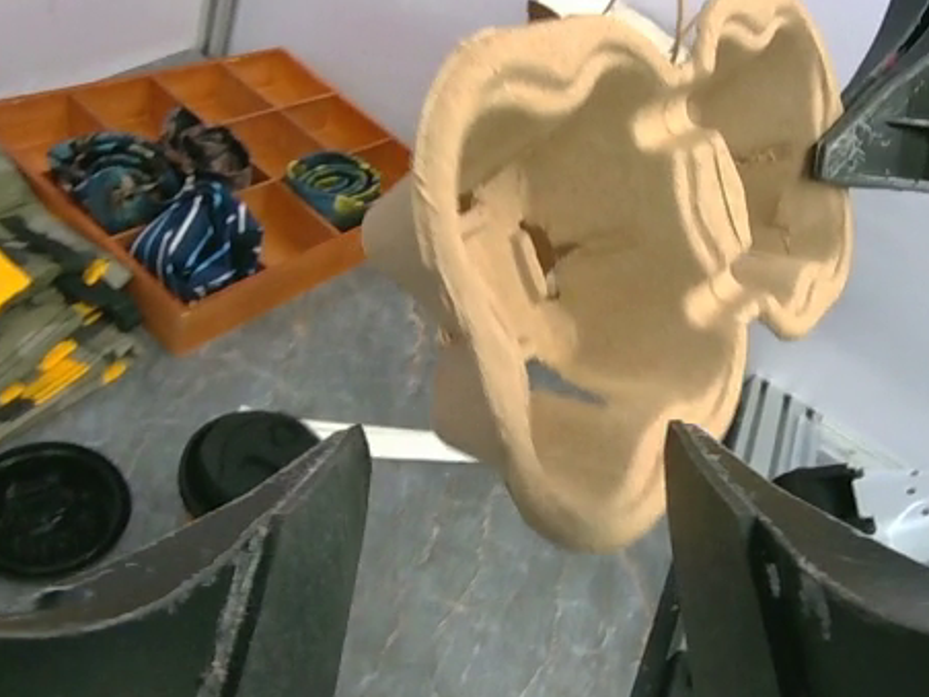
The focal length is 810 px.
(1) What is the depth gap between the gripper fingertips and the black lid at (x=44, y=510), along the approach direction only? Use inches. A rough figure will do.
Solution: approx. 6 in
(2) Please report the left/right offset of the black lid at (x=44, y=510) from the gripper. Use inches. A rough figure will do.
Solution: left 11 in
